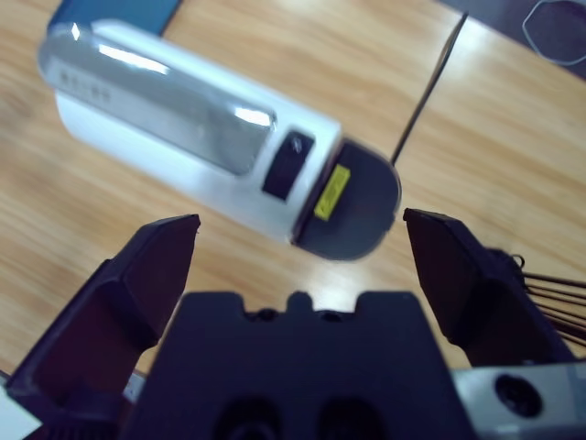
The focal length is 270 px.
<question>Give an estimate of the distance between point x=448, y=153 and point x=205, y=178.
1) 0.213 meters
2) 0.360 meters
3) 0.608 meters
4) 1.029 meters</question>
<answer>2)</answer>
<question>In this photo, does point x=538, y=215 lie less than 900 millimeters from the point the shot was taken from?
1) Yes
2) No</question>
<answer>1)</answer>
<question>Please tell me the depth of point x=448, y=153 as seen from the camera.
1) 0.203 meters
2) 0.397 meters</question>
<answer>2)</answer>
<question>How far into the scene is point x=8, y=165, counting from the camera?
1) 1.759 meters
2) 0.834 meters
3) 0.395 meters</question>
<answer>3)</answer>
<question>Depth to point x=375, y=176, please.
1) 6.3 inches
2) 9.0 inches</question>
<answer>2)</answer>
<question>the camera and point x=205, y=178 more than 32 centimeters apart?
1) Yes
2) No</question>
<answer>2)</answer>
